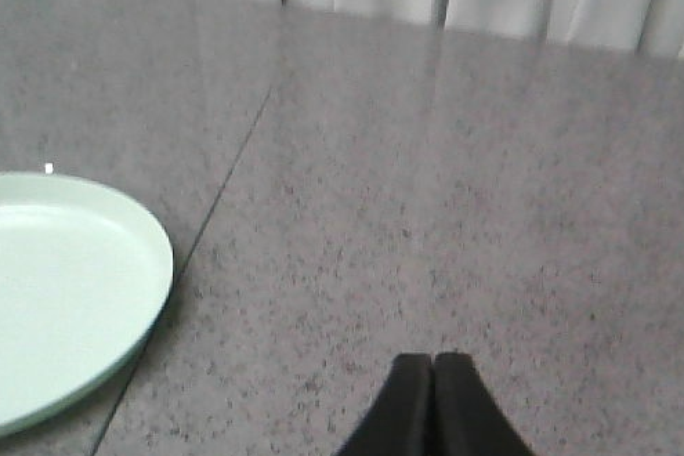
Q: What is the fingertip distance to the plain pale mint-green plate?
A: 32.8 centimeters
